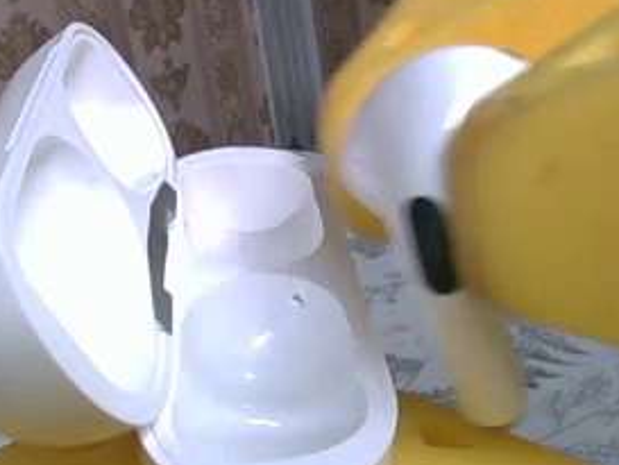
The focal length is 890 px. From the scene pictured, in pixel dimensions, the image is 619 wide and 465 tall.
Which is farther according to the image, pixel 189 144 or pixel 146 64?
pixel 189 144

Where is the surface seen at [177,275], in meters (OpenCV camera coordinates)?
(-0.013, 0.004, 0.086)

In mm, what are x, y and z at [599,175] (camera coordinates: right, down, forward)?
(20, -4, 62)

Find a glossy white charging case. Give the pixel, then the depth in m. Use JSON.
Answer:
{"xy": [261, 413], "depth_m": 0.074}

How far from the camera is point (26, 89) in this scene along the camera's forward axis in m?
0.083

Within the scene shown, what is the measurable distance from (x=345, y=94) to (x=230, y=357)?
2.7cm

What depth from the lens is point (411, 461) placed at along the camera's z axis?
0.076 m

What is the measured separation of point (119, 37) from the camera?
2.380ft

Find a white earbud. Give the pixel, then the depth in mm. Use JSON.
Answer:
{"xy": [409, 130], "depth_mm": 70}

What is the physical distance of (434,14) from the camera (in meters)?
0.091

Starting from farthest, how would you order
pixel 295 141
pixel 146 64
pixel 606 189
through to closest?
pixel 295 141 > pixel 146 64 > pixel 606 189

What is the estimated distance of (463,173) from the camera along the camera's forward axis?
6.6 centimetres

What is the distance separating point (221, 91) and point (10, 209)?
785 mm

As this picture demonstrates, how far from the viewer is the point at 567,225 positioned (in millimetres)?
64

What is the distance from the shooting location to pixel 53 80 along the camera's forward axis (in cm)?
8.5

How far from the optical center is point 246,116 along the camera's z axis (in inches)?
34.25

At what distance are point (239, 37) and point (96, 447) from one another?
2.614ft

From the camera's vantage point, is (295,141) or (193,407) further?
(295,141)
